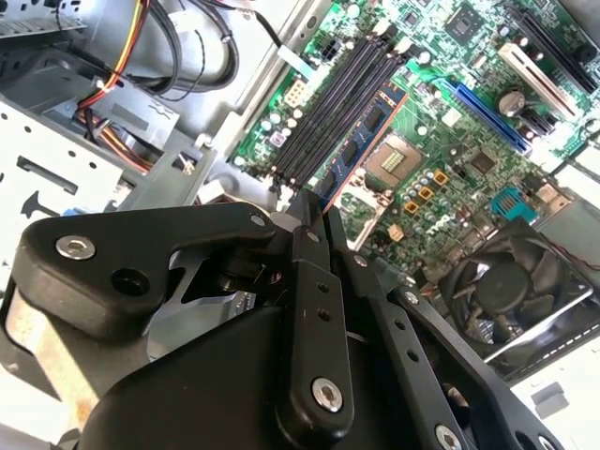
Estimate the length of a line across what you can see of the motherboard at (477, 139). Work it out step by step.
True span: about 25.3 cm
Edges: (316, 31), (568, 201)
Span in the image = sqrt((568 - 316)^2 + (201 - 31)^2) = 304 px
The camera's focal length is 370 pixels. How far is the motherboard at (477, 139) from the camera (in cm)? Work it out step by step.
Distance = focal length * true span / span in the image = 370 * 25.3 / 304 = 30.8 cm
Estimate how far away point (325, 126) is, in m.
0.311
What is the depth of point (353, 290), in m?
0.105
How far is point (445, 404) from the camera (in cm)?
7.2
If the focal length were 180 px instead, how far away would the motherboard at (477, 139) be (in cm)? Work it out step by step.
Distance = focal length * true span / span in the image = 180 * 25.3 / 304 = 15.0 cm
